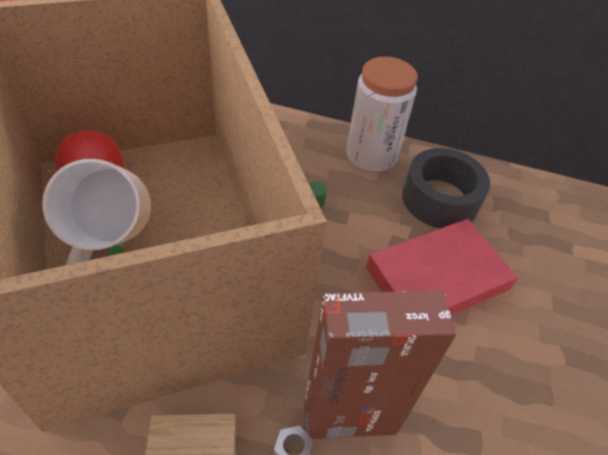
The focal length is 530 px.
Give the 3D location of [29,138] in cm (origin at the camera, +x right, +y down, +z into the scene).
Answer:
(-34.8, -11.4, 68.0)

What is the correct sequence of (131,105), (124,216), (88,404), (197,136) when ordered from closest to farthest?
1. (88,404)
2. (124,216)
3. (131,105)
4. (197,136)

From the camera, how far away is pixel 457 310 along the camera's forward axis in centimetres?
60.7

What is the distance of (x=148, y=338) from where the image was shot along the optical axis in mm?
439

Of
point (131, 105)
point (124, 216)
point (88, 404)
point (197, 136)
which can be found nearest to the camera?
point (88, 404)

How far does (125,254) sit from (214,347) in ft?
0.513

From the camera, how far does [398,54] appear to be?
1094mm

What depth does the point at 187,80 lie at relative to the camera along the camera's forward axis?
694 mm

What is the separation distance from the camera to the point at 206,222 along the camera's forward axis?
26.41 inches

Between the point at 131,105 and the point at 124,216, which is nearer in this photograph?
the point at 124,216

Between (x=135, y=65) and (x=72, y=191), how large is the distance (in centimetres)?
17.6

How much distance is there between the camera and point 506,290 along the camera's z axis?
0.636 m

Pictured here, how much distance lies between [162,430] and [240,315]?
0.420 feet

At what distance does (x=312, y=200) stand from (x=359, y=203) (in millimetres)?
310

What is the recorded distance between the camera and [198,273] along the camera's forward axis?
1.294ft

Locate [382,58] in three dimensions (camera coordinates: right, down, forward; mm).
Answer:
(102, -220, 683)

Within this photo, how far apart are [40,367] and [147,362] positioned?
0.085 meters

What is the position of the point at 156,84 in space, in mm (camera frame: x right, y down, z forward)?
(-189, -185, 684)

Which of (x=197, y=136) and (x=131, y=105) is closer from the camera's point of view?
(x=131, y=105)

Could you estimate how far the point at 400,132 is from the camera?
705 millimetres

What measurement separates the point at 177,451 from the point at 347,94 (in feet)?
3.009

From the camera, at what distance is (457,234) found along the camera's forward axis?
25.82 inches
